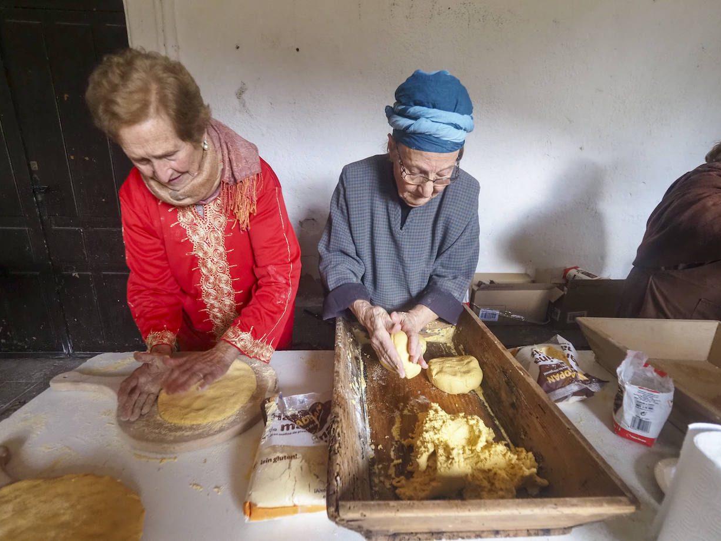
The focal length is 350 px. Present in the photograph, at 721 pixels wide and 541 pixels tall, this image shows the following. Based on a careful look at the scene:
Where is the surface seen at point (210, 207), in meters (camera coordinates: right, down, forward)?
(-0.59, -0.25, 1.40)

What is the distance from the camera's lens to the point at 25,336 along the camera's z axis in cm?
309

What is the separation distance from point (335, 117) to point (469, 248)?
1.54m

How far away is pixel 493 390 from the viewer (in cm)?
120

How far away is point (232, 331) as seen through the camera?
132 centimetres

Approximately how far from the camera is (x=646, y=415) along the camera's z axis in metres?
0.96

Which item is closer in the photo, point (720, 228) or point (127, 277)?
point (720, 228)

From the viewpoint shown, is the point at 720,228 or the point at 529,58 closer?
the point at 720,228

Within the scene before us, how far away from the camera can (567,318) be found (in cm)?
283

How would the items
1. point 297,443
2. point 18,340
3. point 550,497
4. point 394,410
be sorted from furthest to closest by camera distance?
1. point 18,340
2. point 394,410
3. point 297,443
4. point 550,497

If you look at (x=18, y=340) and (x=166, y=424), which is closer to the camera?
(x=166, y=424)

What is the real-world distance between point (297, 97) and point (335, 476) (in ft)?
8.03

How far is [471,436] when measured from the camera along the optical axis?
1.00 meters

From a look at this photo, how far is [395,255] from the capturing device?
1.65 metres

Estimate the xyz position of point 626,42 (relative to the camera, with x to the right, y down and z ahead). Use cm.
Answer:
(193, -165, 252)

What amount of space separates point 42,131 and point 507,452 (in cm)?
349

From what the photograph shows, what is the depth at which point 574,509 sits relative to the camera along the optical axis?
0.66m

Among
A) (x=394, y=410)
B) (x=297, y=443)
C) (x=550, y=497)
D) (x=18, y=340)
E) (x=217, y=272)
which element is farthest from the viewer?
(x=18, y=340)

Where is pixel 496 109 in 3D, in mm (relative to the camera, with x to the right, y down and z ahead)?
(1025, -1212, 2635)

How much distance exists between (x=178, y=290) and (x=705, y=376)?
2129 mm

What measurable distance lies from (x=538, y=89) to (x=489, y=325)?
1.87 metres

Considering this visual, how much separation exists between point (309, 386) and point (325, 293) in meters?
0.52

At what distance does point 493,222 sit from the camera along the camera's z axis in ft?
9.69
